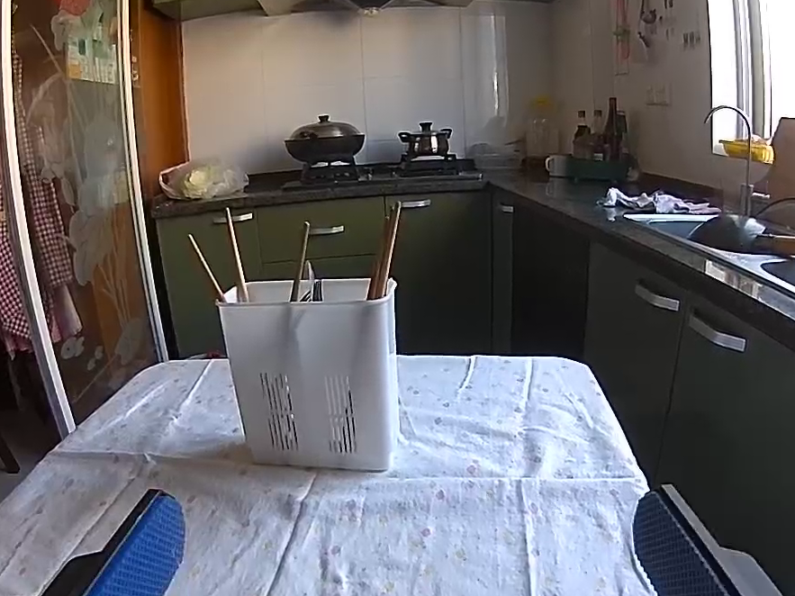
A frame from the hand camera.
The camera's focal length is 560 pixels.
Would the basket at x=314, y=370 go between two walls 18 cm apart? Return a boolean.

true

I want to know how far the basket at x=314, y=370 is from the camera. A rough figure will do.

The basket at x=314, y=370 sits about 45 cm away.

